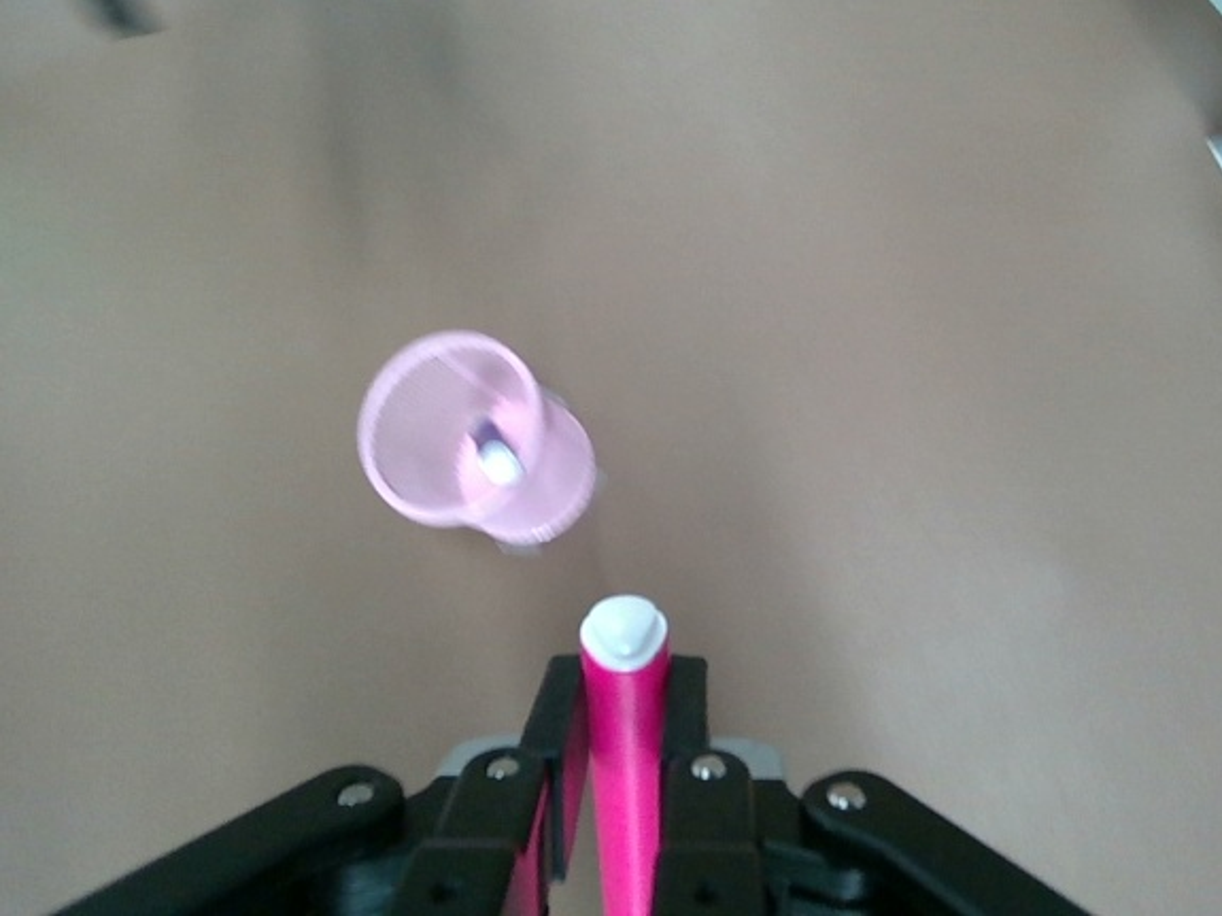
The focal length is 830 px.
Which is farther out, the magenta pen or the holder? holder
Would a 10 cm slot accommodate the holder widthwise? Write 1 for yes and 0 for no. 1
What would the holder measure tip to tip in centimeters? 12.8
